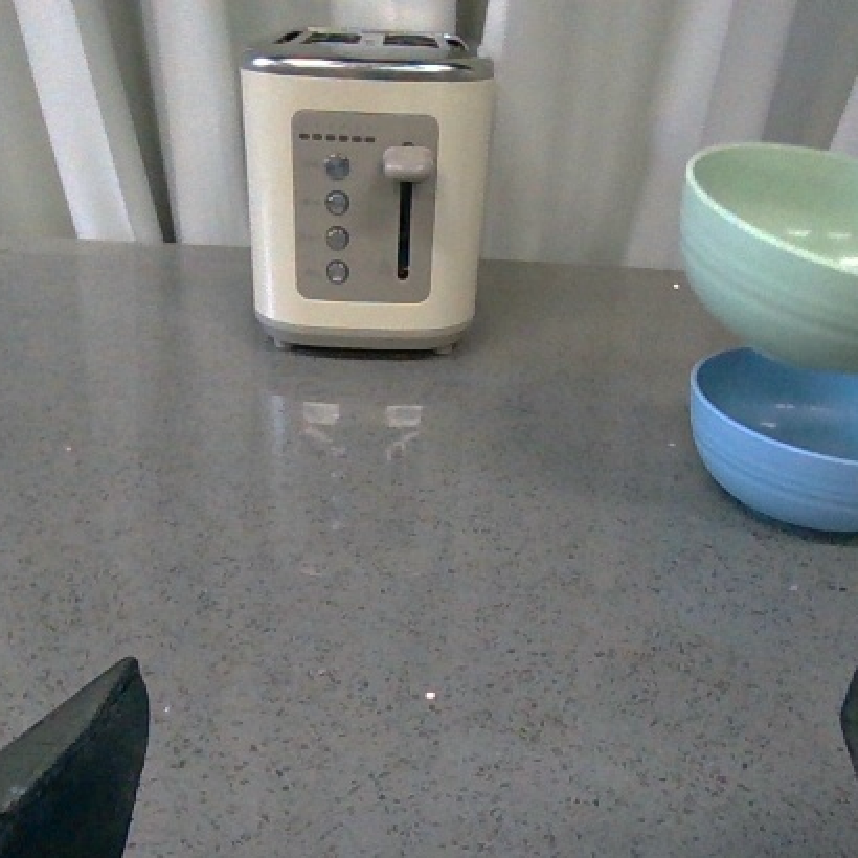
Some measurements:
- Looking at this photo, what's the depth of the blue bowl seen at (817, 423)? Roughly is fine.
- 46 cm
- Can you see if the blue bowl is left of the fingertips? True or false?
- False
